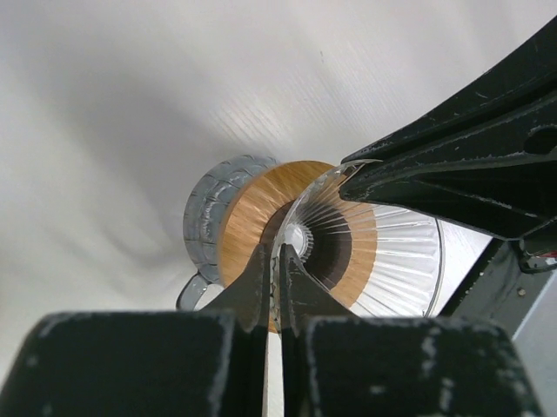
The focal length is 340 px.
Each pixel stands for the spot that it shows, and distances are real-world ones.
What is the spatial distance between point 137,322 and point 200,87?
25.0 centimetres

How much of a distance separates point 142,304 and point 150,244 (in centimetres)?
4.6

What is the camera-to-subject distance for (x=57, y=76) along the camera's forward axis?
0.714 ft

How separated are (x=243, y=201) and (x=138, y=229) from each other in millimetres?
109

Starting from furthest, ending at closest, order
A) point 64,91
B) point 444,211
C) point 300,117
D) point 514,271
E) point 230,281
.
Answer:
point 514,271, point 300,117, point 64,91, point 230,281, point 444,211

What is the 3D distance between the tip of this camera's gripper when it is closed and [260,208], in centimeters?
3.9

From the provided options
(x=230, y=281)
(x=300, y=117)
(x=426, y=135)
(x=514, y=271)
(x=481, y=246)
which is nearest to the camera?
(x=426, y=135)

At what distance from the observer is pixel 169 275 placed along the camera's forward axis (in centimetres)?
26.0

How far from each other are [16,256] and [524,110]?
27.8cm

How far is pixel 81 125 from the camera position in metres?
0.23

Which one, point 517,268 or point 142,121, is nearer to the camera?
point 142,121

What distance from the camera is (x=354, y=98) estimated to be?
317 millimetres

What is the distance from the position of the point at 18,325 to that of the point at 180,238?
117mm

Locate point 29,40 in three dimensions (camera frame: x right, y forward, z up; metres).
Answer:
(-0.157, 0.210, 0.107)

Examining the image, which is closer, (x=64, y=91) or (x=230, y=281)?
(x=230, y=281)

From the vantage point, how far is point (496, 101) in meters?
0.11

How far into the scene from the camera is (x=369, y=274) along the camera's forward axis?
200 mm

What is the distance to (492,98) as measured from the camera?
11.2 cm

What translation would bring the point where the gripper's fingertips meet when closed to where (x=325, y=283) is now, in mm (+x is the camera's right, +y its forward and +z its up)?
(27, 44, -23)

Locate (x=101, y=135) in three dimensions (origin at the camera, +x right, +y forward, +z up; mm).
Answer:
(-124, 232, 52)

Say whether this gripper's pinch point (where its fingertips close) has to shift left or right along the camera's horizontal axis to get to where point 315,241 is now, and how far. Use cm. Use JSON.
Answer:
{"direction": "right", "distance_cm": 2.2}

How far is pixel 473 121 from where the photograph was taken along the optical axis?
0.381ft

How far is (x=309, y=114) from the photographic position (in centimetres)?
29.8

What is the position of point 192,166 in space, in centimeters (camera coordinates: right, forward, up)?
(-6.8, 26.0, 3.4)

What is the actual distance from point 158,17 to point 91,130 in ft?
0.31

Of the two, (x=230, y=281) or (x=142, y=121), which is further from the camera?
(x=142, y=121)

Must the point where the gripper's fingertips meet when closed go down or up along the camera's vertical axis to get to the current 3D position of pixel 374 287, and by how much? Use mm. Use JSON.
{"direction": "down", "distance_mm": 27}
